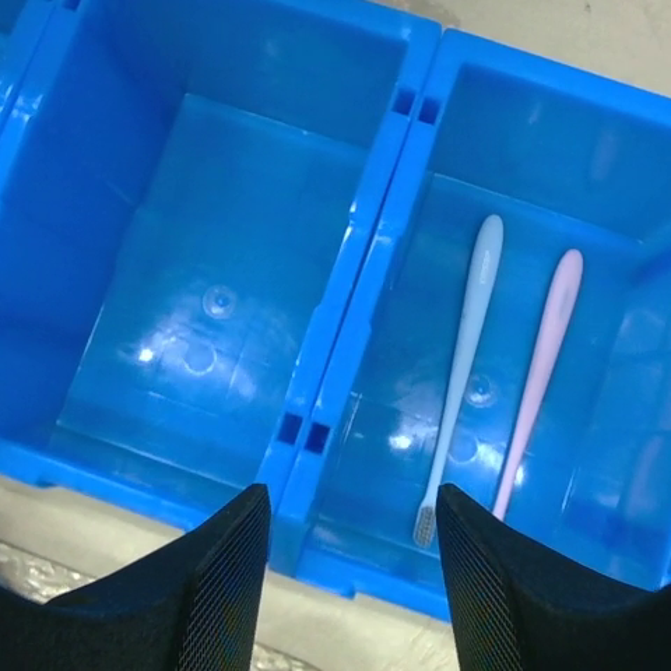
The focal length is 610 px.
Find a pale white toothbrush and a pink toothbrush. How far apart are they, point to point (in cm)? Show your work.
Pale white toothbrush: at (489, 238), depth ≈ 33.5 cm
Pink toothbrush: at (568, 276), depth ≈ 33.4 cm
Gap in the image plane ≈ 4.8 cm
Depth gap = 33.5 - 33.4 = 0.1 cm
Distance = √(gap in the image plane² + depth gap²) = √(4.8² + 0.1²) = 4.8 cm
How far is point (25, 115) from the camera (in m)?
0.24
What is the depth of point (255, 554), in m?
0.12
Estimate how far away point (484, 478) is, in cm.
32.9
